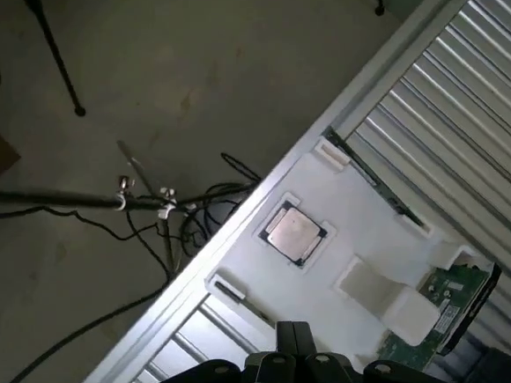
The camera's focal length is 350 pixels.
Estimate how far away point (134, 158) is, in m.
1.214
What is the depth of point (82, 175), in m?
1.206
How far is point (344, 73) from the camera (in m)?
1.247
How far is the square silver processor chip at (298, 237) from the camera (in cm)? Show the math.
Actual span ~ 5.2 cm
Edge pixels: (272, 217), (314, 250)
Apparent span = sqrt((314 - 272)**2 + (250 - 217)**2) = 53 px
Depth = focal length * actual span / apparent span = 350 * 5.2 / 53 = 34.3 cm
